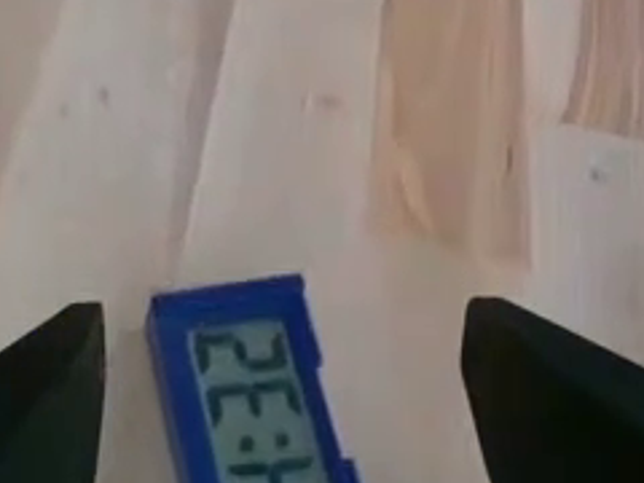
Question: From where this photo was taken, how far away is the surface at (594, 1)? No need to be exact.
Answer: 28 cm

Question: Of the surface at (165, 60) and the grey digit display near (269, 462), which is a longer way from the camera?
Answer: The surface at (165, 60)

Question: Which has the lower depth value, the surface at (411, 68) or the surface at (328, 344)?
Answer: The surface at (328, 344)

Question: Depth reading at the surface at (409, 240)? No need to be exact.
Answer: 23 cm

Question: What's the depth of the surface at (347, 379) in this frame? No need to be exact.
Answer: 20 cm

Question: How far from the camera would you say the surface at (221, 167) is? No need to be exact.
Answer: 22 cm

